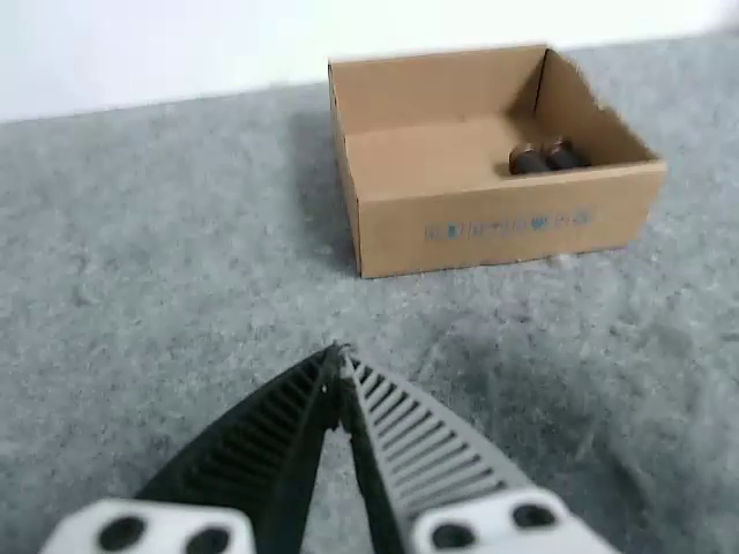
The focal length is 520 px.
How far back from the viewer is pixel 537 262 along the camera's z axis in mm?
277

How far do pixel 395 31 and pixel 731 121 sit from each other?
25.7 centimetres

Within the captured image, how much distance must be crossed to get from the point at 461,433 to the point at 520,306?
17.1 centimetres

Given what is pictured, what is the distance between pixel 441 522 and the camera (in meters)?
0.07

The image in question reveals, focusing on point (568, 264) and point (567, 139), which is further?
point (567, 139)

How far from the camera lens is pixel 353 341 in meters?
0.24

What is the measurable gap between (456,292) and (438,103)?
165 mm

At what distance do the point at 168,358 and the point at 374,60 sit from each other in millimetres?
224

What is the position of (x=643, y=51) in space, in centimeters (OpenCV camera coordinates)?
(23.7, -19.6, 45.2)

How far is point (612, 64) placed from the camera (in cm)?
43.8

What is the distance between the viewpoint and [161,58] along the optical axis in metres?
0.40

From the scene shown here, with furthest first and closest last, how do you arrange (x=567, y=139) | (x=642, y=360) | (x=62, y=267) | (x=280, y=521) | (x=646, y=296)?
(x=567, y=139) > (x=62, y=267) > (x=646, y=296) > (x=642, y=360) > (x=280, y=521)

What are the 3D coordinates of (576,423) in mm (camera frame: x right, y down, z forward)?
(84, 59, 212)

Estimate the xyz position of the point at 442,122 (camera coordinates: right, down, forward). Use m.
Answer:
(0.053, -0.112, 0.375)

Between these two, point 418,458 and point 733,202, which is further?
point 733,202

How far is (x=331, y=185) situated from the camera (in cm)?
33.3

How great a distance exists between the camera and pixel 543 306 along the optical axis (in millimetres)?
256

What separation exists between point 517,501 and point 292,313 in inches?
7.49

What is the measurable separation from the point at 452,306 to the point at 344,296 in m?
0.05

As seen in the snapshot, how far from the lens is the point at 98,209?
12.68 inches

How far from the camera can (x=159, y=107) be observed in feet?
1.34

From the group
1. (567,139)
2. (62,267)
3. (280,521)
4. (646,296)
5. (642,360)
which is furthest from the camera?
(567,139)

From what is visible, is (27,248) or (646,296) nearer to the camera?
(646,296)
